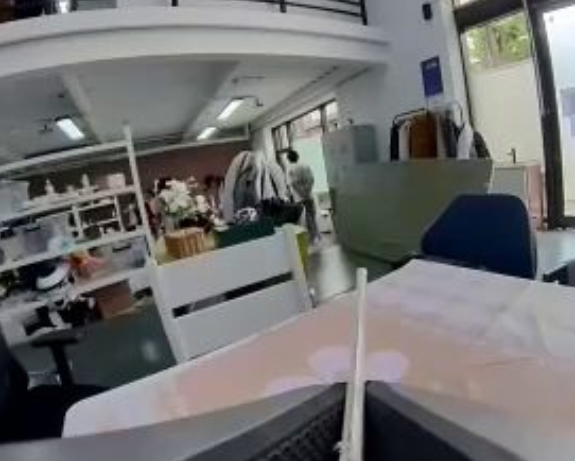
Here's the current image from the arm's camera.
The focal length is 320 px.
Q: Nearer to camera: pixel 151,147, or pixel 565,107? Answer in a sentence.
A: Checking pixel 151,147 against pixel 565,107, the one with less depth is pixel 565,107.
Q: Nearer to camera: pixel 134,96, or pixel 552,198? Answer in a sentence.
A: Checking pixel 134,96 against pixel 552,198, the one with less depth is pixel 552,198.
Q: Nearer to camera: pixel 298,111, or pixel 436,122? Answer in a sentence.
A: Checking pixel 298,111 against pixel 436,122, the one with less depth is pixel 436,122.
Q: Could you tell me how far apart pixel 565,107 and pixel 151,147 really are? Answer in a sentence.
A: The distance of pixel 565,107 from pixel 151,147 is about 23.9 ft.
